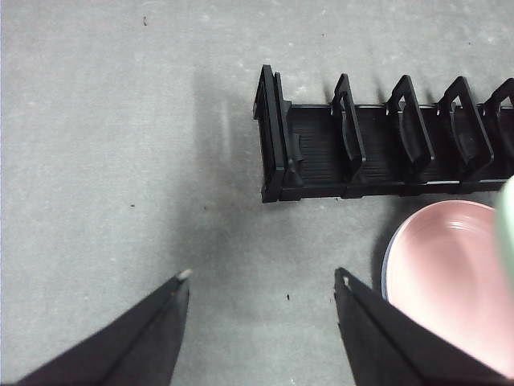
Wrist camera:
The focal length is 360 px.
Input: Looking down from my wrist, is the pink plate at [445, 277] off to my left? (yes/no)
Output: no
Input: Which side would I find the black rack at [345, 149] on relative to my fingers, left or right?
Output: right
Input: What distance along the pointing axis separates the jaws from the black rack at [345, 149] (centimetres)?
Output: 29 centimetres
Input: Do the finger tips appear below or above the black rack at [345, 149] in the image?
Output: below
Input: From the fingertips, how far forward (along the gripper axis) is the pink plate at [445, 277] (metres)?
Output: 0.23 metres
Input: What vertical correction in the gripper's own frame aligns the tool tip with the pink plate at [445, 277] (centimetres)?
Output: down: 15 centimetres
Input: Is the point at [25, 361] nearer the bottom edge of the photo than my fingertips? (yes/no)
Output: yes
